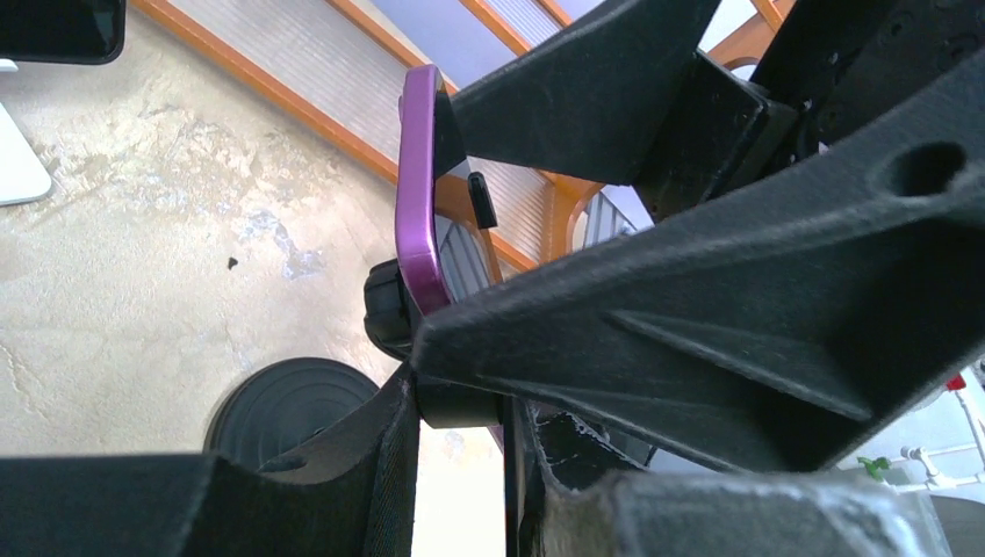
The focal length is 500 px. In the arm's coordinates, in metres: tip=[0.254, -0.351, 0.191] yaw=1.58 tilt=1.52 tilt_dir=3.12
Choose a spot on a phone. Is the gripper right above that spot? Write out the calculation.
Phone: pixel (63, 31)
Where the gripper would land: (268, 503)
Gap right in the image ~ -0.172 m
Gap up in the image ~ 0.169 m
Image right, in the arm's axes = (cos(yaw), sin(yaw)) = (cos(1.58), sin(1.58)) = (-0.009, 1.000)
Image up, in the arm's axes = (-sin(yaw), cos(yaw)) = (-1.000, -0.009)
Move = gap right * image right + gap up * image up = -0.172 * (-0.009, 1.000) + 0.169 * (-1.000, -0.009) = (-0.167, -0.174) m
New position = tip + move = (0.254, -0.351) + (-0.167, -0.174) = (0.087, -0.525) m
Length of the move = sqrt((-0.167)**2 + (-0.174)**2) = 0.241 m
Lined up (within 0.02 m)? 0.241 >= 0.02, so no
